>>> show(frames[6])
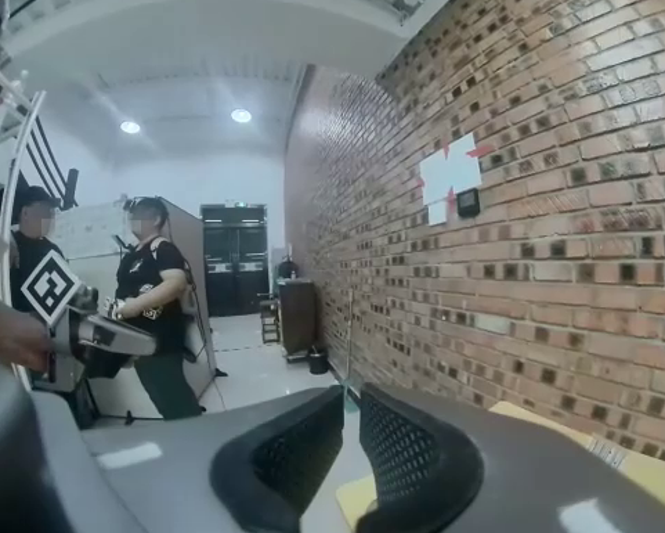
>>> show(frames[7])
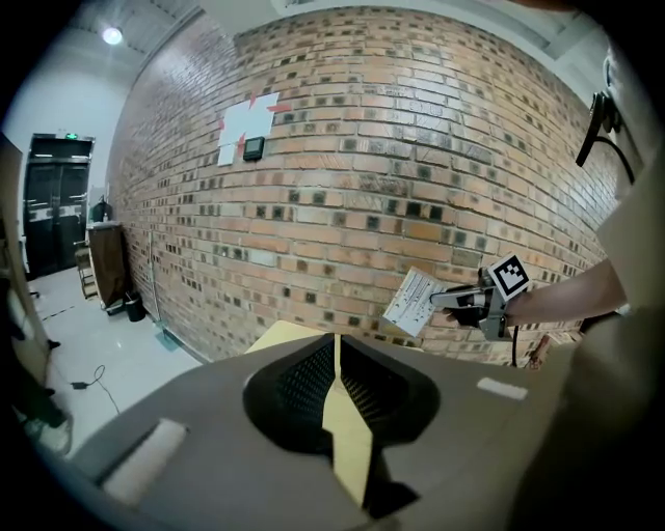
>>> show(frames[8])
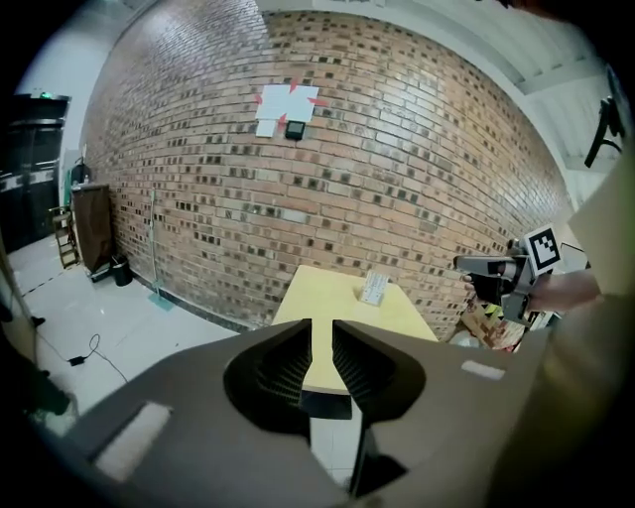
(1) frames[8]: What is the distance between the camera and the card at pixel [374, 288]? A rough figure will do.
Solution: 61 centimetres
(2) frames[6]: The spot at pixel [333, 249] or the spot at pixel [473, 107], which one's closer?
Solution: the spot at pixel [473, 107]
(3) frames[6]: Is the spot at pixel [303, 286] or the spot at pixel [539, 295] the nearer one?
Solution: the spot at pixel [539, 295]
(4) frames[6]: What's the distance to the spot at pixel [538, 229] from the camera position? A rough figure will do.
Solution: 42 centimetres
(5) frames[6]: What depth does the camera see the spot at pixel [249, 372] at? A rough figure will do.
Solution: 231 centimetres
